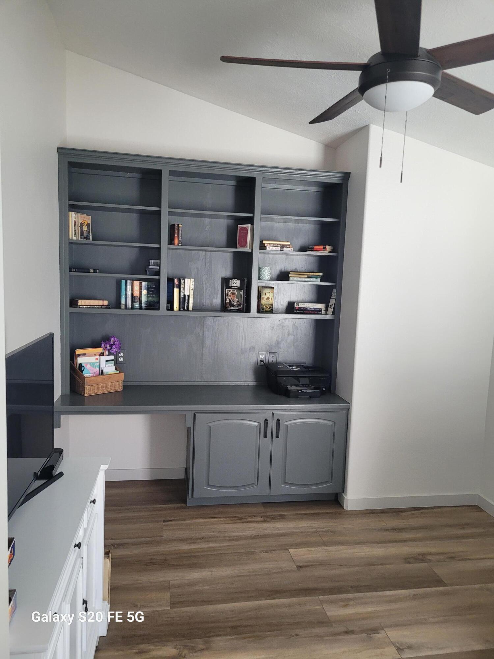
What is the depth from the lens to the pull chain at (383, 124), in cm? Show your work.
Opposite edges: (388, 69), (380, 168)
Actual size across the line of sight ≈ 34.3 cm
Size in pixels = √((388 - 380)² + (168 - 69)²) = 99 px
Focal length ≈ 490 px
Distance = focal length × actual size / size in pixels = 490 × 34.3 / 99 = 169.8 cm
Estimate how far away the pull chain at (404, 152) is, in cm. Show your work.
Opposite edges: (407, 111), (400, 183)
Actual size across the line of sight ≈ 28.7 cm
Size in pixels = √((407 - 400)² + (183 - 111)²) = 72 px
Distance = focal length × actual size / size in pixels = 490 × 28.7 / 72 = 195.3 cm
